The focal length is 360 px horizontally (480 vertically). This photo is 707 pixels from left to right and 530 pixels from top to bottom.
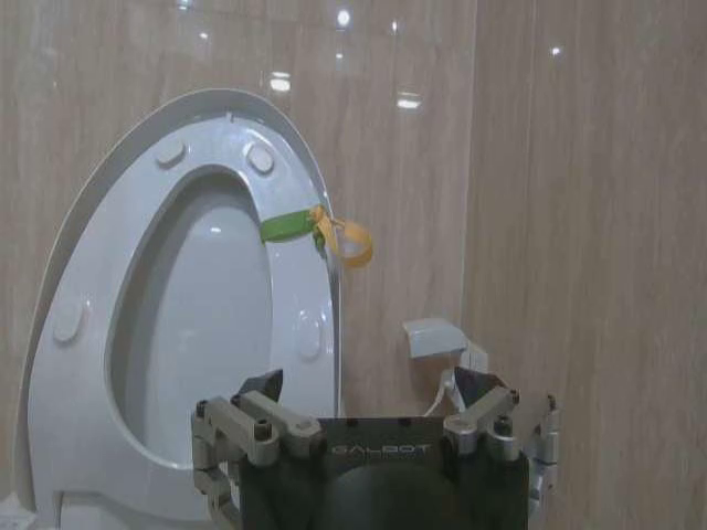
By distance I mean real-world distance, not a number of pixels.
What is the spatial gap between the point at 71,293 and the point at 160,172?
0.16 m

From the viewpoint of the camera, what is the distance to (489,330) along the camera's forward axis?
0.68 meters

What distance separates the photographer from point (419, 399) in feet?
2.67

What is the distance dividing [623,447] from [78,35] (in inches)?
42.87

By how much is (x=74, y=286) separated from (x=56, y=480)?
6.81 inches

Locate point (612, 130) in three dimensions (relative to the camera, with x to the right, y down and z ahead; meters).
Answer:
(0.297, -0.121, 0.415)

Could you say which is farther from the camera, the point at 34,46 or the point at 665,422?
the point at 34,46

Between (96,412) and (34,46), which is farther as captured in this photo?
(34,46)

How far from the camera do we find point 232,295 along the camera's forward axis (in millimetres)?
520

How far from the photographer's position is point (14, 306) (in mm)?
715

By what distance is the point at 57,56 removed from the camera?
75.1 cm

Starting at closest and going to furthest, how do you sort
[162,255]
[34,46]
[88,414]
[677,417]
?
[677,417] < [88,414] < [162,255] < [34,46]

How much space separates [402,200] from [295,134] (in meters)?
0.34

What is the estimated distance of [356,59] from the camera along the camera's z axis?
81.4 centimetres

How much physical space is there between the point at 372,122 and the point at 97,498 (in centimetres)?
69.8

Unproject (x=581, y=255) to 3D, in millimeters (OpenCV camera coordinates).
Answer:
(283, -12, 451)

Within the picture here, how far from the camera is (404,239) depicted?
0.82m

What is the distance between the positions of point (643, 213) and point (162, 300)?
59.7 centimetres

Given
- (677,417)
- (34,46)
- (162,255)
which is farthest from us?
(34,46)

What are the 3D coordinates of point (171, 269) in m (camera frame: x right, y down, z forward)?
(-0.272, 0.002, 0.516)

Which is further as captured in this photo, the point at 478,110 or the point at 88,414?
the point at 478,110

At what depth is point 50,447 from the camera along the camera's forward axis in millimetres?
406

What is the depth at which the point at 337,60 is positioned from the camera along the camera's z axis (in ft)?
2.66
